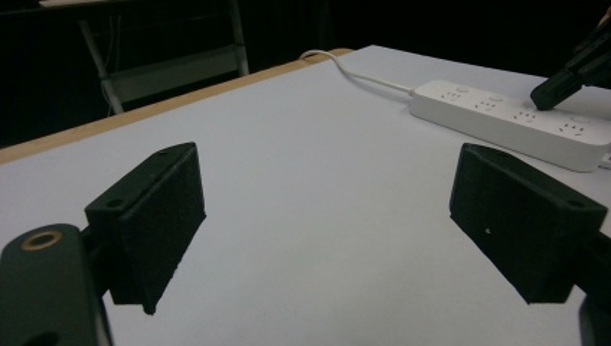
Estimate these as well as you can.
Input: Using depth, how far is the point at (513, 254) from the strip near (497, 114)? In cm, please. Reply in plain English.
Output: In the real scene, the point at (513, 254) and the strip near (497, 114) are separated by 31.6 centimeters, point to point.
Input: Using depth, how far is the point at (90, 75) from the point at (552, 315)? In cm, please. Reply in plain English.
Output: In the real scene, the point at (90, 75) and the point at (552, 315) are separated by 172.1 centimeters, point to point.
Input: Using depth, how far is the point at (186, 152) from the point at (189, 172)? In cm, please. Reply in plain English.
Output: In the real scene, the point at (186, 152) and the point at (189, 172) are separated by 0.6 centimeters, point to point.
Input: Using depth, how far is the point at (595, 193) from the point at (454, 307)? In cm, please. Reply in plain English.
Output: In the real scene, the point at (595, 193) and the point at (454, 307) are separated by 19.3 centimeters, point to point.
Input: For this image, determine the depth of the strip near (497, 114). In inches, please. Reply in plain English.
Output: The strip near (497, 114) lies at roughly 13.4 inches from the camera.
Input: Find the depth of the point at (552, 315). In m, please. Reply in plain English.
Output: The point at (552, 315) sits 0.186 meters from the camera.
